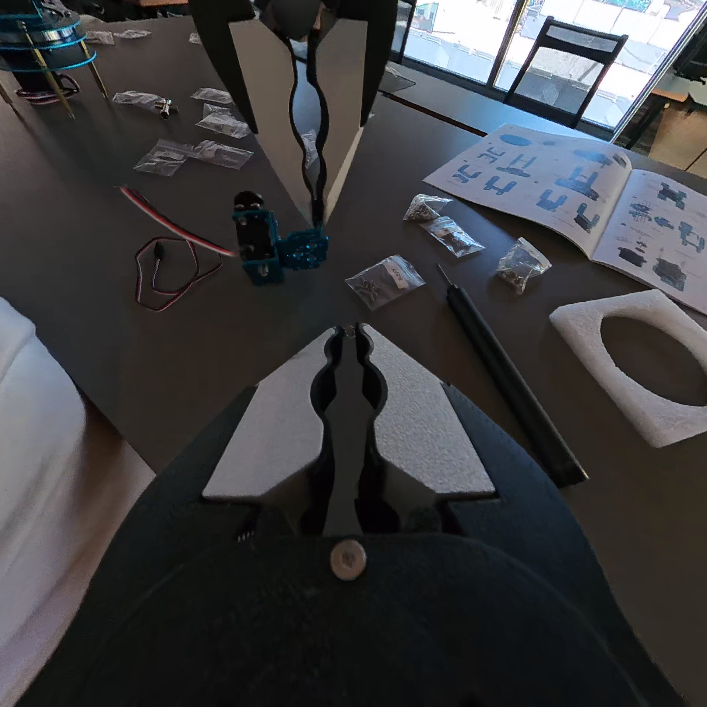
<question>how far away is the red-white lead seen at x=170, y=225 from the camera in this shot
Measure in millimetres. Digits only.</question>
<answer>220</answer>
<question>How far away does the black screwdriver seen at x=509, y=382 sit from the point where this was shot (millimetres)? Digits only.</question>
<answer>201</answer>
<question>How far away from the viewer does the surface at x=634, y=248 sit (millimetres)? Digits only.</question>
<answer>323</answer>
<question>Camera distance of the bracket seen at x=302, y=252 (millimetres)? Digits only.</question>
<answer>216</answer>
<question>Quick one: the surface at x=81, y=308 or the surface at x=224, y=146, which is farther out from the camera?</question>
<answer>surface at x=224, y=146</answer>
